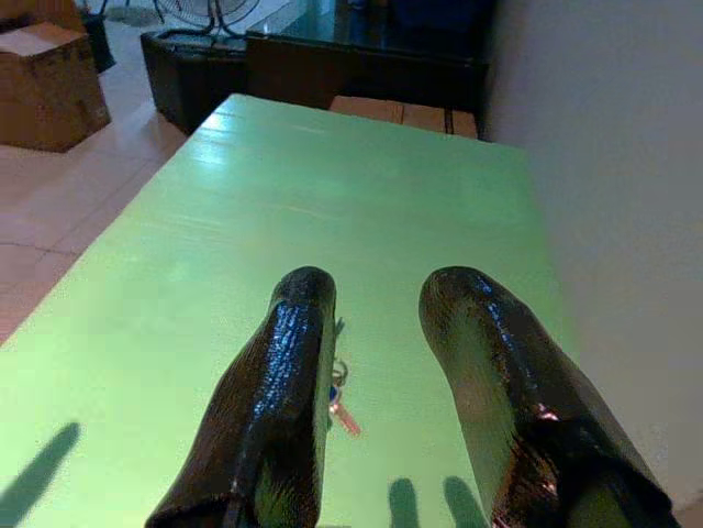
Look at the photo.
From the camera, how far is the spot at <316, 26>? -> 98.0 centimetres.
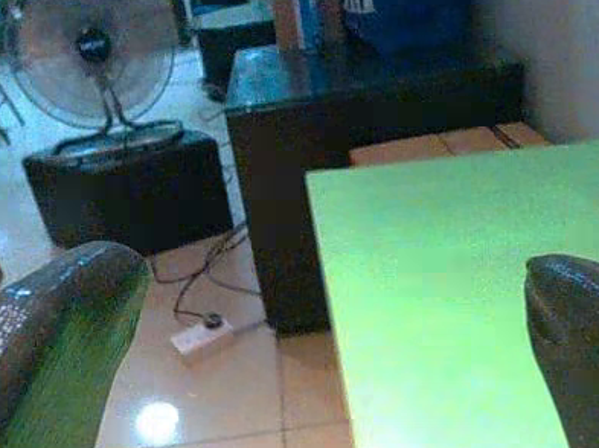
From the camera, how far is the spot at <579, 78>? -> 89.5 centimetres.
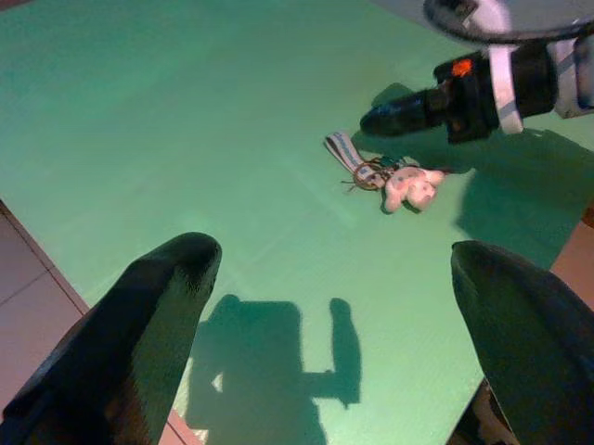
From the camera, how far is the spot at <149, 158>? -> 32.4 centimetres.
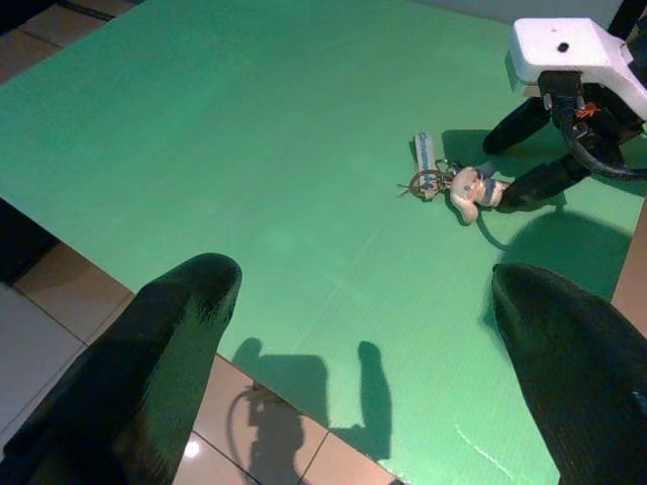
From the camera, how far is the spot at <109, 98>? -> 40.7 centimetres.
